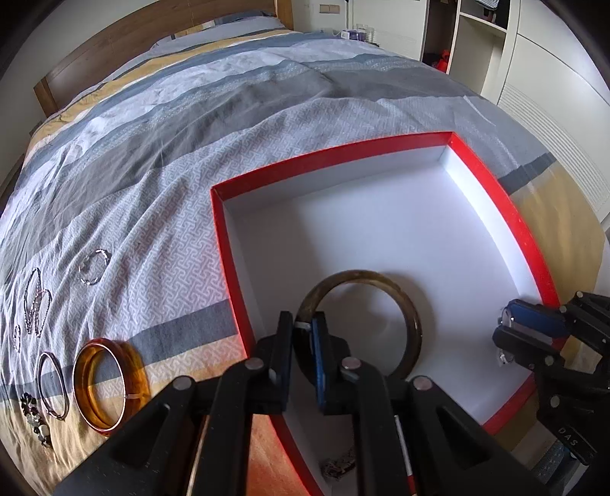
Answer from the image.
Not the pixel distance, the real one: how far is the surface at (x=243, y=318) from the red box at (x=496, y=198) (centimeters)? Digits only.
=> 20.2
What distance separates the surface at (x=344, y=126) from the surface at (x=309, y=210) (centimeters)? Digits only.
=> 11.8
What's the distance from my viewpoint to the red box at (x=496, y=198) (centimeters)? Digits only.
=> 13.6
The surface at (x=289, y=235) to the surface at (x=295, y=395), how far (centimeters)? Digits only.
=> 10.0
what is distance between the surface at (x=477, y=303) and the surface at (x=403, y=148)
Report lengths in centimeters. Digits only.
=> 13.1
what is distance of the surface at (x=477, y=303) to the camera
Report lengths in centimeters. Digits only.
=> 13.1
Okay, the surface at (x=309, y=210) versus the surface at (x=243, y=318): which one's closer to the camera?
=> surface at (x=243, y=318)
